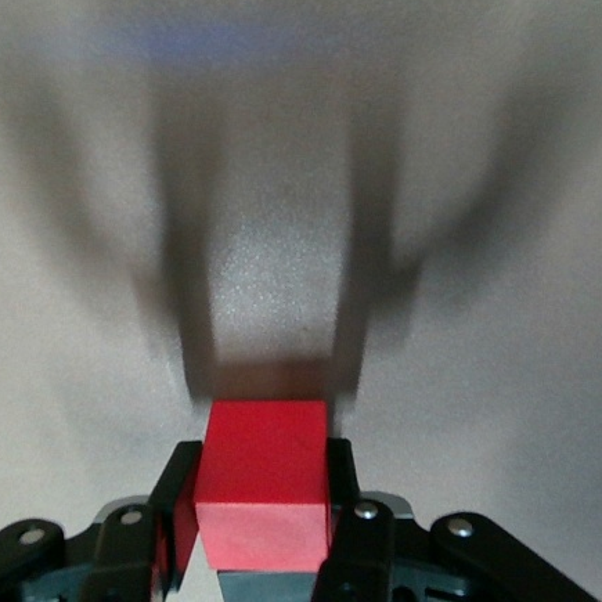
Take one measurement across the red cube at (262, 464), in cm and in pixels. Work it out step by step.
Physical span ≈ 4.6 cm
Opposite edges: (262, 402), (262, 570)
Apparent span = 570 - 402 = 168 px
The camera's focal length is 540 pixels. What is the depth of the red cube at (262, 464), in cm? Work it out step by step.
Depth = focal length × physical span / apparent span = 540 × 4.6 / 168 = 14.8 cm
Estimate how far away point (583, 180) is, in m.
0.135
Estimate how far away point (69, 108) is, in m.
0.122
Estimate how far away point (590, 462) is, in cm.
20.0
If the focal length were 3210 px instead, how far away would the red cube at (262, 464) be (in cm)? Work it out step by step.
Depth = focal length × physical span / apparent span = 3210 × 4.6 / 168 = 87.9 cm
